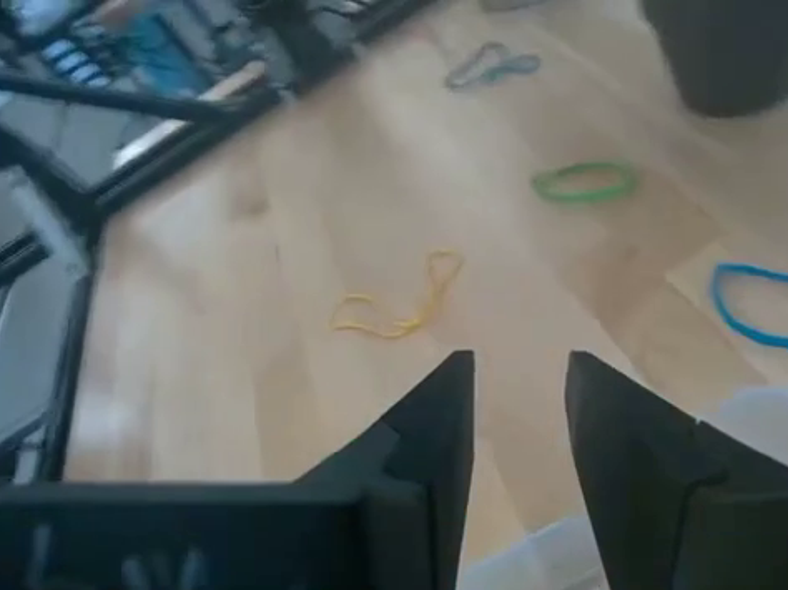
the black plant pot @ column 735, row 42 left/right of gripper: right
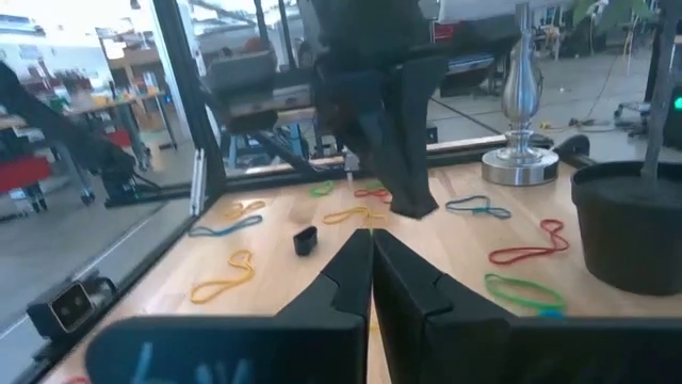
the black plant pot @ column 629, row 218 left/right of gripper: right
